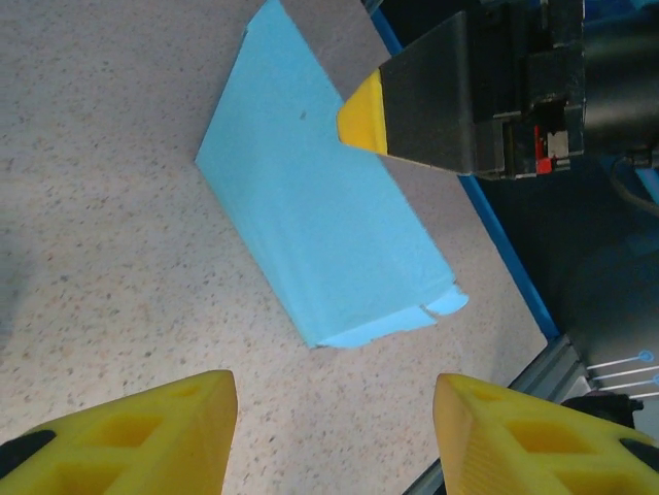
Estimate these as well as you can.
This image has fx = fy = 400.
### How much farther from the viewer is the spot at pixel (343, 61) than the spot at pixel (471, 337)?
around 10.6 cm

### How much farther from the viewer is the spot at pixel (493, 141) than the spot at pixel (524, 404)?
around 8.1 cm

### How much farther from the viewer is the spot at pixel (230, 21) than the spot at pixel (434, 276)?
around 27.4 cm

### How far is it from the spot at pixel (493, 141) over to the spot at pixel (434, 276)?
around 8.1 cm

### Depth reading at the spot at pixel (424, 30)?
around 74.4 cm

